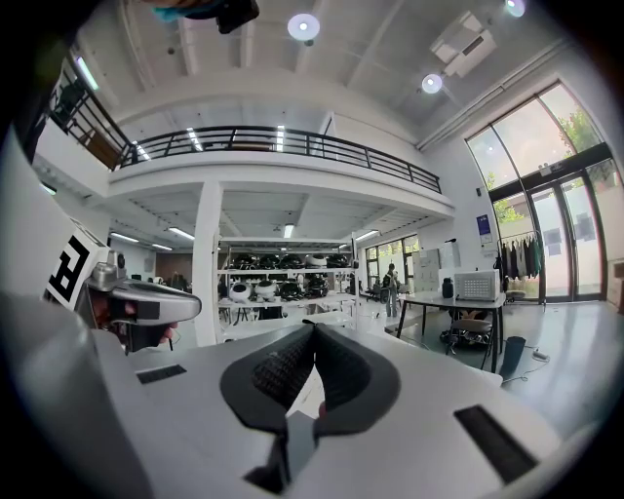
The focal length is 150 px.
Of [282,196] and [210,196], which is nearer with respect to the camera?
[210,196]

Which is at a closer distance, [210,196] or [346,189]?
[210,196]

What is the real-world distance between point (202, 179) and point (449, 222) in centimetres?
555.9

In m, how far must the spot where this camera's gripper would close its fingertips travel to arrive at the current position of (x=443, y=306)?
1.727

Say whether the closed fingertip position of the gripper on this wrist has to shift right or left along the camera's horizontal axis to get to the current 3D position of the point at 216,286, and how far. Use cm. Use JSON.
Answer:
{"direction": "left", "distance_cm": 127.6}

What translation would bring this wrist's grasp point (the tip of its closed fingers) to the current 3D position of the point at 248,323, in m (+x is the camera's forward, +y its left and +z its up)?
(2.016, 1.101, -1.128)

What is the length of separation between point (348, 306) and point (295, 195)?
8.384 ft

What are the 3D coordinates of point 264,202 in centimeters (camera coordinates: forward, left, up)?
(288.5, 107.6, 99.5)

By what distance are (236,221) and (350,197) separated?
9.757 ft

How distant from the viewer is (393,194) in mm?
2555

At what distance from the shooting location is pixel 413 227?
4.423 m

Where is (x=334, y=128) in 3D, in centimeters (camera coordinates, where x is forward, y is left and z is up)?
(292.8, -43.6, 292.4)

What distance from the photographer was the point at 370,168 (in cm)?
271.7

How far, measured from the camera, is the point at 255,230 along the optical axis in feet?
14.206

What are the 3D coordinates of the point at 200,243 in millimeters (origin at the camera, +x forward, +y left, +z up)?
(1611, 1495, 90)

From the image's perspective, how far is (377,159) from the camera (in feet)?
9.469

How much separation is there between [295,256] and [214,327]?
1.497 metres

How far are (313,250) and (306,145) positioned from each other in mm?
2028

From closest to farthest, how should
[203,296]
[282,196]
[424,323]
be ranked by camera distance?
[203,296]
[424,323]
[282,196]

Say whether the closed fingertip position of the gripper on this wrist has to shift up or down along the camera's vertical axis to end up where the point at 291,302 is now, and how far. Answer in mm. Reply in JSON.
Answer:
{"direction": "down", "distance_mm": 634}

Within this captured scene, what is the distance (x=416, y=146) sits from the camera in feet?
12.166

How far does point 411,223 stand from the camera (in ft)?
14.844

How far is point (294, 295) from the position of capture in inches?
77.54

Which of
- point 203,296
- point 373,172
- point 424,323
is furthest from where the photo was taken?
point 373,172

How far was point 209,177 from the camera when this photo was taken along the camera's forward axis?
66.63 inches

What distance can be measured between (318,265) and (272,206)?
5.927 ft

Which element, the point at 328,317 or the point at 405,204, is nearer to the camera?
the point at 328,317
